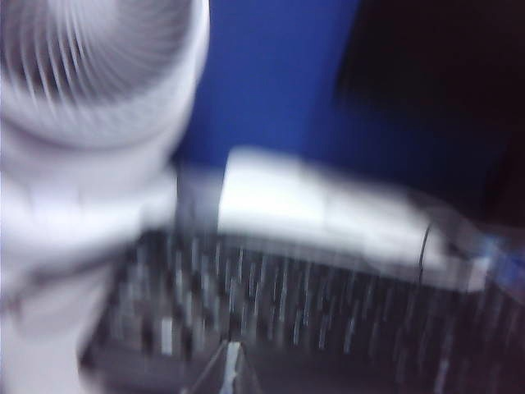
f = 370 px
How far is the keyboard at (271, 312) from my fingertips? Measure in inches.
7.3 in.
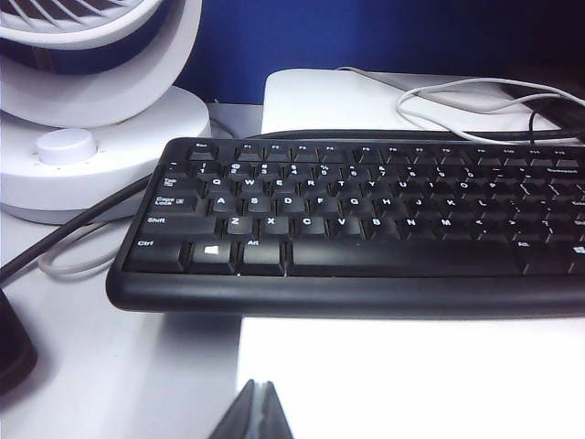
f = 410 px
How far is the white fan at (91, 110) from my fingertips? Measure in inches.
12.3 in.
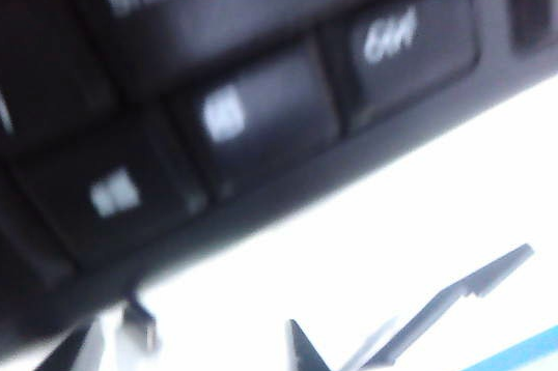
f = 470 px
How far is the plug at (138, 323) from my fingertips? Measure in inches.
0.4 in.
